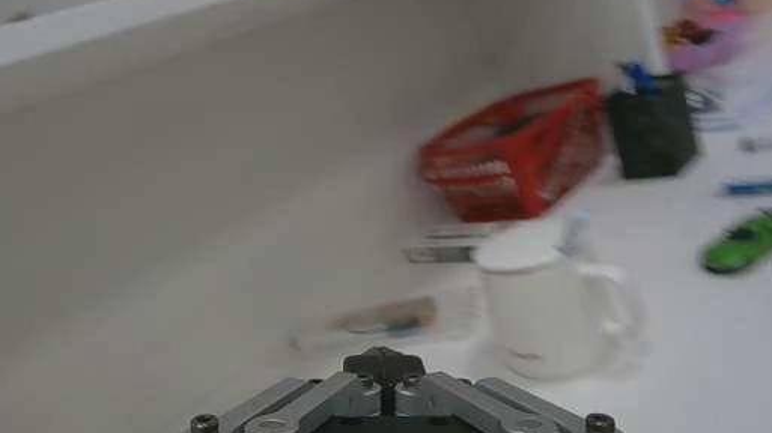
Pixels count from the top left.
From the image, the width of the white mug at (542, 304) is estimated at 10 centimetres.
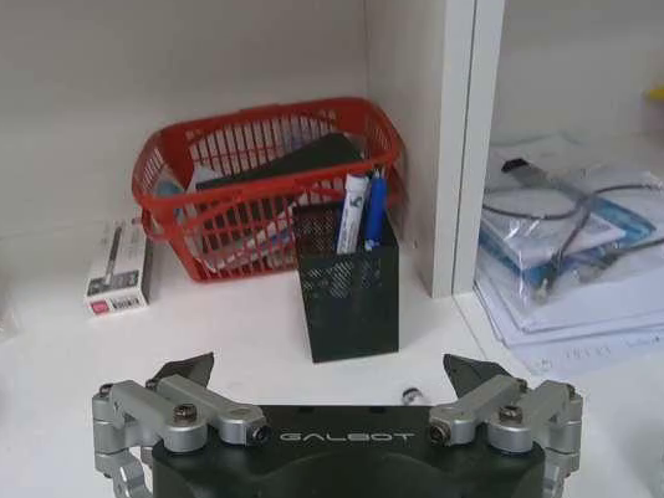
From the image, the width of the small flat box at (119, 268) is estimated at 6 centimetres.
